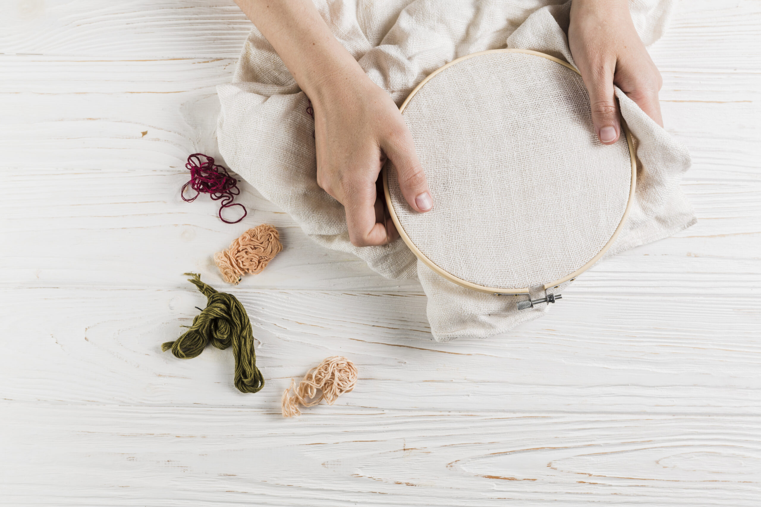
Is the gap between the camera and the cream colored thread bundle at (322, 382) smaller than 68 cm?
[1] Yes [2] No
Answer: [1] Yes
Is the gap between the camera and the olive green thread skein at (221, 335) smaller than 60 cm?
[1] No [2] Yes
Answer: [2] Yes
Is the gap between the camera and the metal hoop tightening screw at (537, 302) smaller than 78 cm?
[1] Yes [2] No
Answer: [1] Yes
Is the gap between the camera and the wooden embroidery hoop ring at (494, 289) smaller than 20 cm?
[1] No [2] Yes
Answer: [1] No
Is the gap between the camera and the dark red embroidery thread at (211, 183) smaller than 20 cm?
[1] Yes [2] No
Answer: [2] No
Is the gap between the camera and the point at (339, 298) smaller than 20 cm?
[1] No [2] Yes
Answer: [1] No
